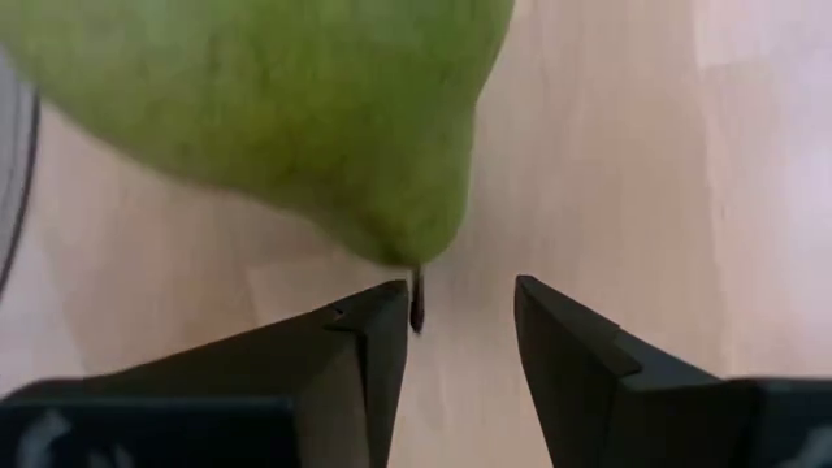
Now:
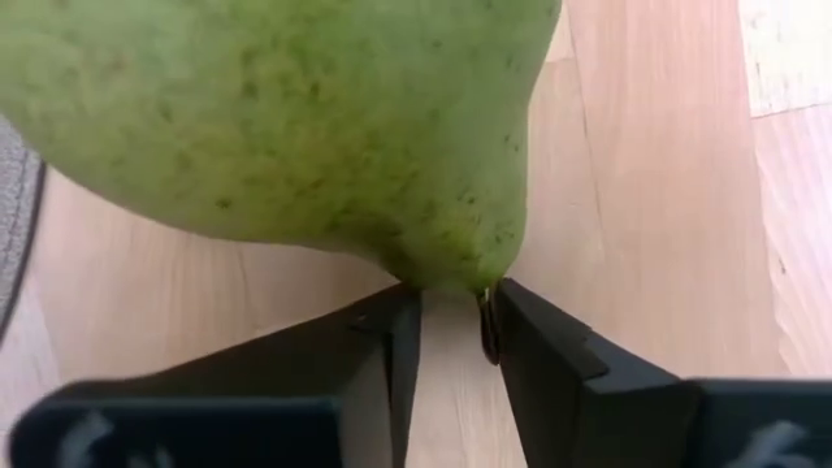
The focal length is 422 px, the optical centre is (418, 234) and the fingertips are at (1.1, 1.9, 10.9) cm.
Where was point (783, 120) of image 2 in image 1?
[727, 74]
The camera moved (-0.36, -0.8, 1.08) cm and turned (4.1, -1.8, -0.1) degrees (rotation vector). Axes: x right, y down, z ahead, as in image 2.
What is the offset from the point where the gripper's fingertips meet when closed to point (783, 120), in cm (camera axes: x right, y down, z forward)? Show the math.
Same point in image 1: (727, 74)
Lens distortion: small
Without the rotation = (727, 74) rotated by (-4.1, 1.8, 0.1) degrees = (740, 105)
Shift in x = 740 - 783 = -43 px
Pixels from centre = 740 - 418 = 322 px
Depth = (focal length · move right - pixels from centre · move ahead) / shift = (422 · (-0.36) - 322 · 1.08) / (-43) = (-151.92 - 347.76) / (-43) = -499.68 / (-43) = 11.6 cm
Right of the camera ≈ 10.2 cm
Down from the camera ≈ -3.2 cm
From the fingertips = (right, down, depth) - fingertips = (10.2, -3.2, 11.6) - (1.1, 1.9, 10.9) = (9.1, -5.1, 0.7) cm
Between the fingers? no
